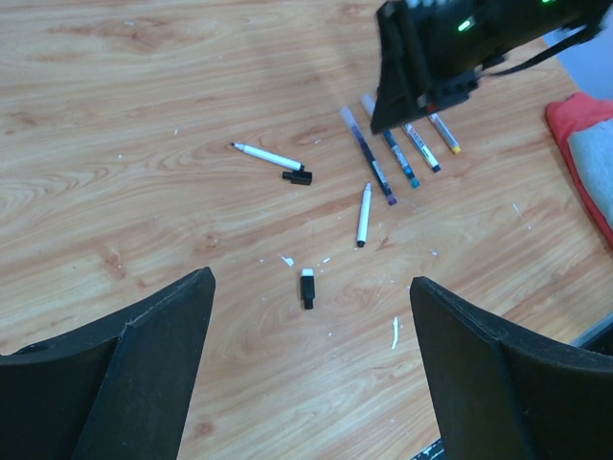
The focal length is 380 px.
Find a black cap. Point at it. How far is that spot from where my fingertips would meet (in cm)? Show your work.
Where the fingertips would meet: at (310, 280), depth ≈ 14.9 cm
Black cap: at (303, 177), depth ≈ 42.4 cm
Forward = object depth - fingertip depth = 42.4 - 14.9 = 27.5 cm
Right of the fingertips ≈ -1.0 cm
Down from the fingertips ≈ -8.1 cm
Total distance = √(forward² + right² + down²) = √(27.5² + (-1.0)² + (-8.1)²) = 28.7 cm
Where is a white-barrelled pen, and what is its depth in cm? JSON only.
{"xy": [362, 229], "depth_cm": 42.5}
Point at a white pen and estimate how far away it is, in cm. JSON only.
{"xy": [261, 153], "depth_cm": 42.5}
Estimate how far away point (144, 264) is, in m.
0.356
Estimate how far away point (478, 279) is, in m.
0.452
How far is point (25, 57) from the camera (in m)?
0.398
